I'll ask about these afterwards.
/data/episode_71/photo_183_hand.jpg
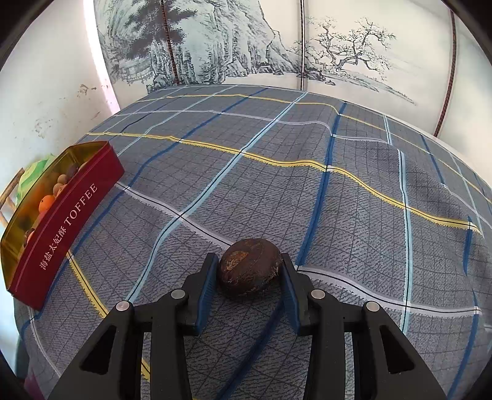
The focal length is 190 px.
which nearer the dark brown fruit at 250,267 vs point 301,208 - The dark brown fruit at 250,267.
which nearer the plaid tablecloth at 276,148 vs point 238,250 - Point 238,250.
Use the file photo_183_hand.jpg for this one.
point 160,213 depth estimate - 16.5cm.
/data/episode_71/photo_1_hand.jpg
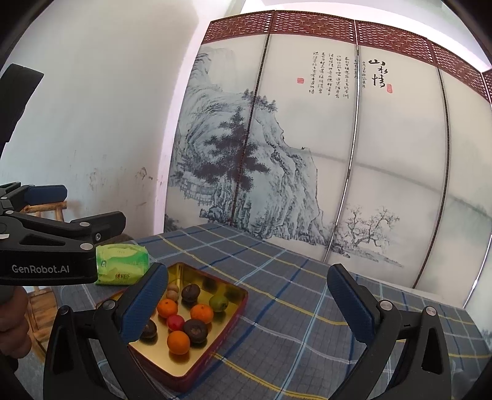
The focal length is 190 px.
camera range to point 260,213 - 89.8cm.
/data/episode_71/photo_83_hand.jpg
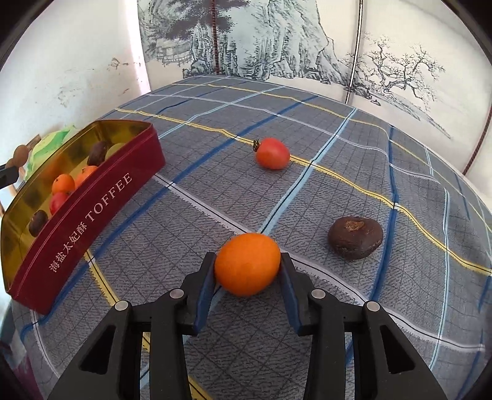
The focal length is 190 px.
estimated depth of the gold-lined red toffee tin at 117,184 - 14.6cm.
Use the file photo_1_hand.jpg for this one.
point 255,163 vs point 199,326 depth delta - 62.7cm.
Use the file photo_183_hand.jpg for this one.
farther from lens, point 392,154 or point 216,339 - Point 392,154.
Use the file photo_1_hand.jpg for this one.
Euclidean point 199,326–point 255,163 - 75.2cm.
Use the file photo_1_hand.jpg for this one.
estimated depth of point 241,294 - 35.3cm.
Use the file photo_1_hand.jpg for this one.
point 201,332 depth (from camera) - 24.6cm.
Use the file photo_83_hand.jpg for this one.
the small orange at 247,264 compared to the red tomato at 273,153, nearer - The small orange.
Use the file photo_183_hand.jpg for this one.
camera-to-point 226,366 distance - 8.3cm.
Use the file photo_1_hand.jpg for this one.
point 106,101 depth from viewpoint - 66.2cm.
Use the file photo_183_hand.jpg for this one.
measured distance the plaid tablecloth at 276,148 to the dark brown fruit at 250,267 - 16.5cm.
